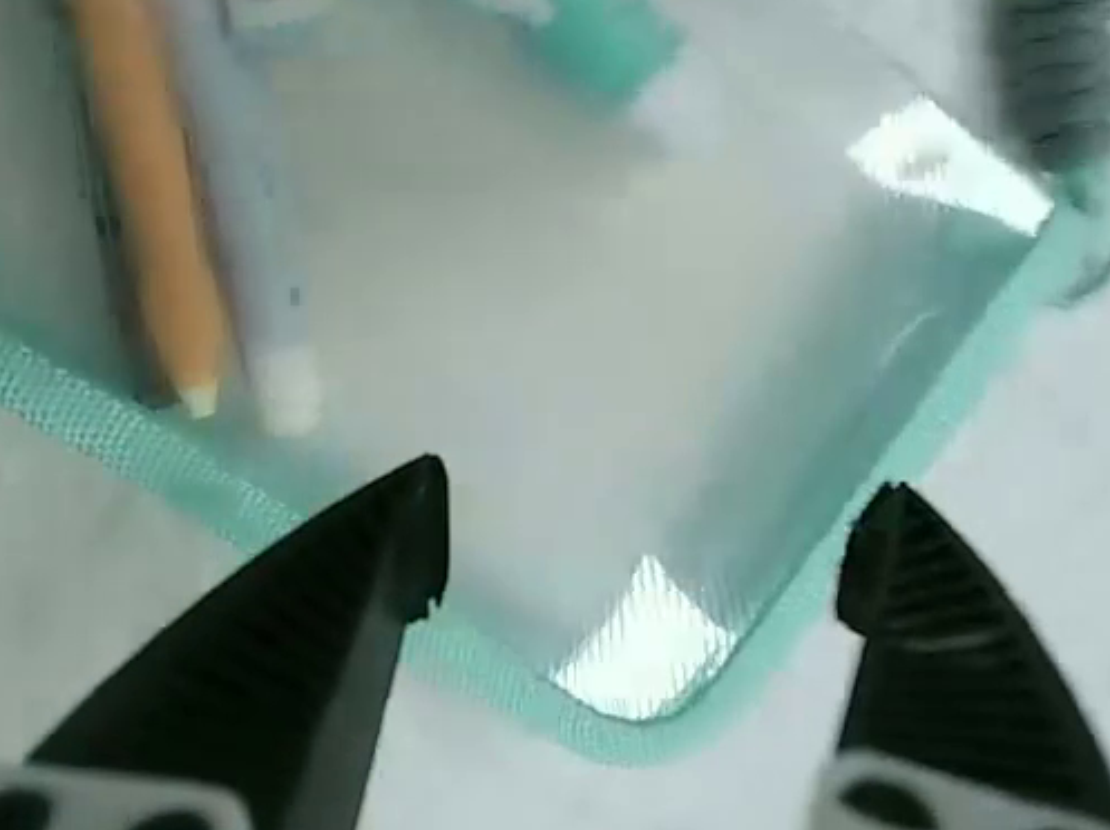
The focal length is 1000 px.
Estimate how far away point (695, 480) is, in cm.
18.9
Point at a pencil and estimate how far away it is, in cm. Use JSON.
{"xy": [126, 72], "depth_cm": 16.5}
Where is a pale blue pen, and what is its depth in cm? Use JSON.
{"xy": [235, 139], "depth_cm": 17.1}
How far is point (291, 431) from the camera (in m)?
0.176
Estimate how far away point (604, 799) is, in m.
0.188
